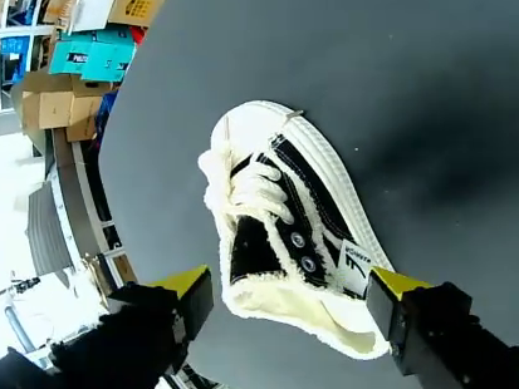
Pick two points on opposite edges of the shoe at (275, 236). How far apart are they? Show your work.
Real size: about 12.2 cm
Edges: (219, 247), (367, 220)
Size in pixels = sqrt((367 - 219)^2 + (247 - 220)^2) = 150 px
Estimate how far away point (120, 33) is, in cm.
118.7
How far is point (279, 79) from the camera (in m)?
0.249
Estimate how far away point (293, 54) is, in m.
0.236
